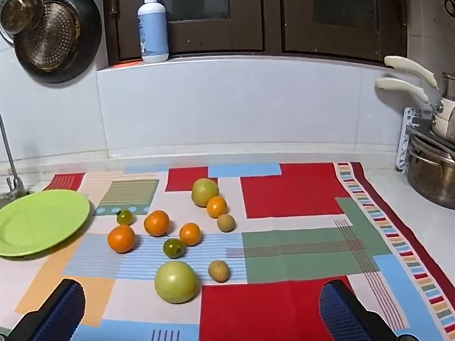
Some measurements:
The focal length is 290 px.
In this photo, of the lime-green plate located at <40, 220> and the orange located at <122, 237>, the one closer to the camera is the orange.
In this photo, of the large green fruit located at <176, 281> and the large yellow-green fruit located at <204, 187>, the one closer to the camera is the large green fruit.
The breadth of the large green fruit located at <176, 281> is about 0.05 metres.
